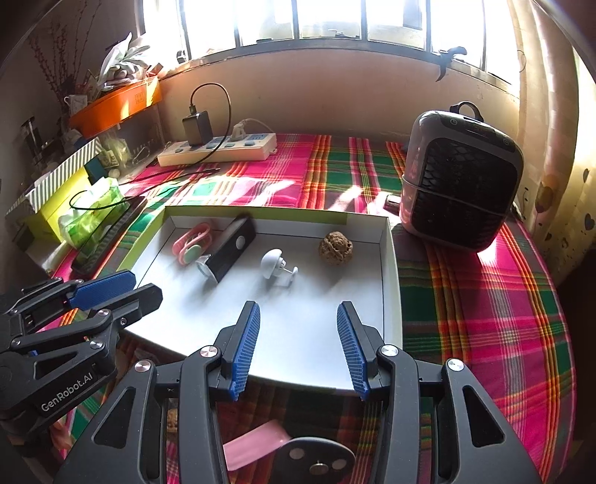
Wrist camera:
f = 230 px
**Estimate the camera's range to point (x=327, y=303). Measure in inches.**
7.1 inches.

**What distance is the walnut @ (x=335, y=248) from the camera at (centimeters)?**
18.8 centimeters.

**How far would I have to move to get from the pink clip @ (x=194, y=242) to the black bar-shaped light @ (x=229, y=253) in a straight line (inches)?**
1.7 inches.

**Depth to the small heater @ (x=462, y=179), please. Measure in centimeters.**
15.2 centimeters.

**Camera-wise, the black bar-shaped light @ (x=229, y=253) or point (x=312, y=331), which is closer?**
Point (x=312, y=331).

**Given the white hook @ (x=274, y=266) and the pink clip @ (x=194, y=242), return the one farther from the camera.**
The pink clip.

